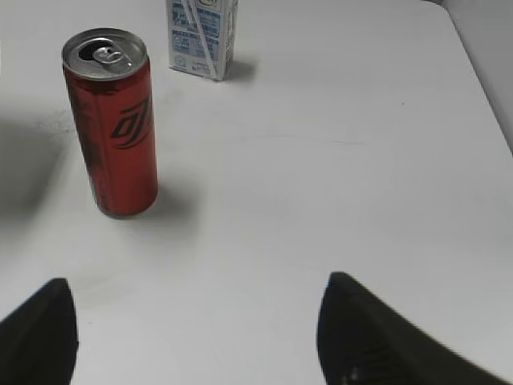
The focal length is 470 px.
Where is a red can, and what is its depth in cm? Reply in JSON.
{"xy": [107, 65], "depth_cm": 28.6}
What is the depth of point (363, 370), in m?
0.096
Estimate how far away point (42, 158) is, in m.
0.423
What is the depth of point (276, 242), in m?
0.362
